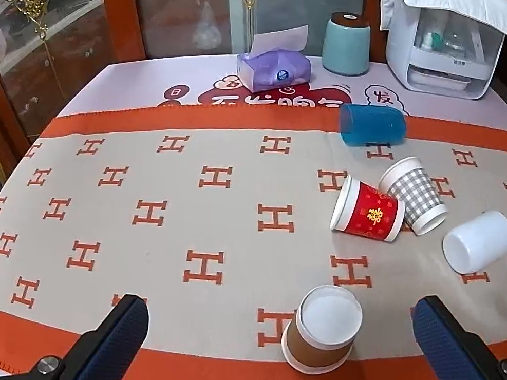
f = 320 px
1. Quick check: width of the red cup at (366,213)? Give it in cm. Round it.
about 6 centimeters
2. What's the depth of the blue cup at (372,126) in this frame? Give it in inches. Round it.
about 19 inches
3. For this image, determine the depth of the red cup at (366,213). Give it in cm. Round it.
about 35 centimeters
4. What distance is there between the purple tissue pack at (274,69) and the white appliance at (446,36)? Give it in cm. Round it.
about 39 centimeters
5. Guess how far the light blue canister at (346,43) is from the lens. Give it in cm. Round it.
about 62 centimeters
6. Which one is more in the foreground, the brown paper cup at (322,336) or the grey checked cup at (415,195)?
the brown paper cup
